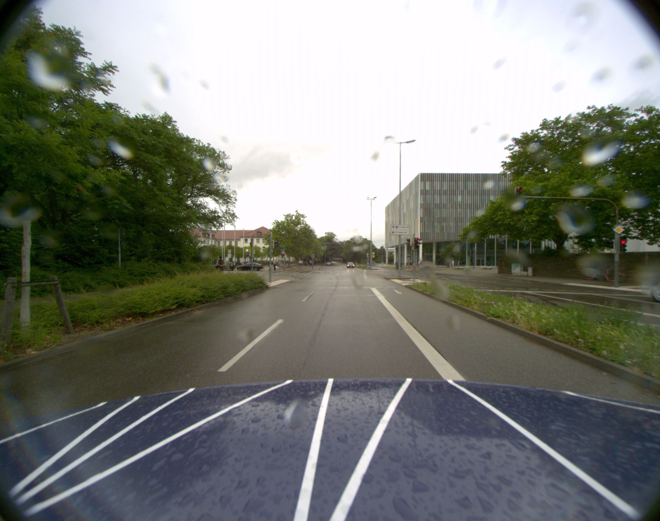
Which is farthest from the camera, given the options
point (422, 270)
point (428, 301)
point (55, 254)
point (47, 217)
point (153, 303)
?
point (422, 270)

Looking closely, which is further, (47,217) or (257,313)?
(47,217)

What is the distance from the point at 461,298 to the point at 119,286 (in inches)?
603

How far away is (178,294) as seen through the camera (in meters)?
7.36

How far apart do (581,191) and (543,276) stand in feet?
35.0

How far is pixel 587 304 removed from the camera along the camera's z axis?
9148 millimetres

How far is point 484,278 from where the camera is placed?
25582mm

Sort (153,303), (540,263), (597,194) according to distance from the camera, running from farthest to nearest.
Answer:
(540,263), (597,194), (153,303)

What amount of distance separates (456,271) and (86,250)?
136 ft

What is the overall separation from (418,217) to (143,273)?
6959 cm

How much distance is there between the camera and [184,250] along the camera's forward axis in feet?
59.6

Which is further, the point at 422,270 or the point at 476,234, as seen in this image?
the point at 422,270

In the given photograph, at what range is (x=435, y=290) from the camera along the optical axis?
11.2 m

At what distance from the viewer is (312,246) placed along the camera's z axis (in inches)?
2111

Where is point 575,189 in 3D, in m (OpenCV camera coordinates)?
(17.97, -5.40, 17.04)

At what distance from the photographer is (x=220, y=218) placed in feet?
92.5

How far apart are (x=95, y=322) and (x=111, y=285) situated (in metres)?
8.08

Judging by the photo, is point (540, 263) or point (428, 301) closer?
point (428, 301)

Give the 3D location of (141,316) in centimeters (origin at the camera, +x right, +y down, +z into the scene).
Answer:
(-477, 134, 583)

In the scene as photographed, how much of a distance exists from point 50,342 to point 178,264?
15.5 meters

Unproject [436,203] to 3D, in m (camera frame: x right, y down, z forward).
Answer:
(31.18, -17.78, 68.96)

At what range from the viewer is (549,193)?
18500mm

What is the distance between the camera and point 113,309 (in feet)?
19.5
